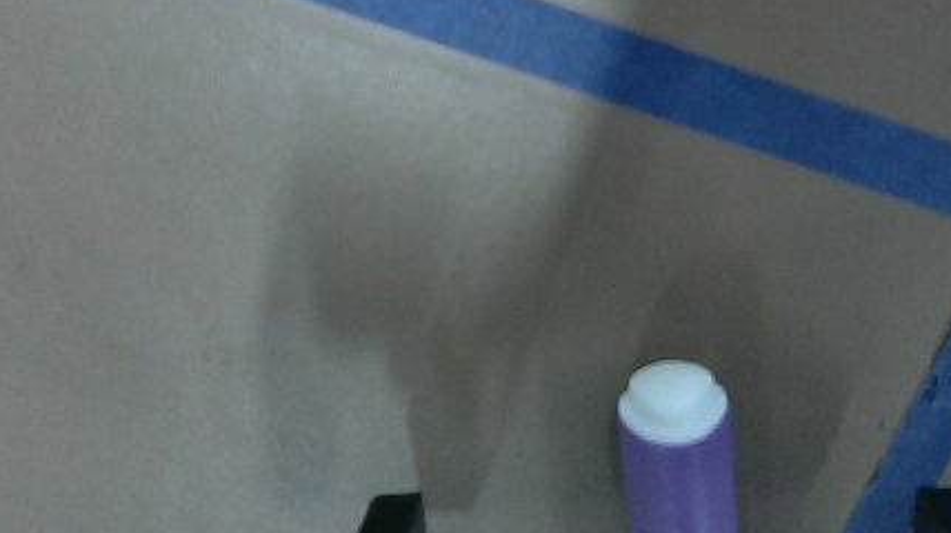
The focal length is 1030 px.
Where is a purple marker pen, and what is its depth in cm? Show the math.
Pixel: (676, 425)
Edges: (631, 532), (735, 523)
Size in pixels = sqrt((735 - 631)**2 + (532 - 523)**2) = 104 px
Actual size ~ 1.5 cm
Distance from the camera = focal length * actual size / size in pixels = 1030 * 1.5 / 104 = 14.9 cm
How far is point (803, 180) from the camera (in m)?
0.142
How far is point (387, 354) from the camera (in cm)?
14.9
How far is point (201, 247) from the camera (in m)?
0.143
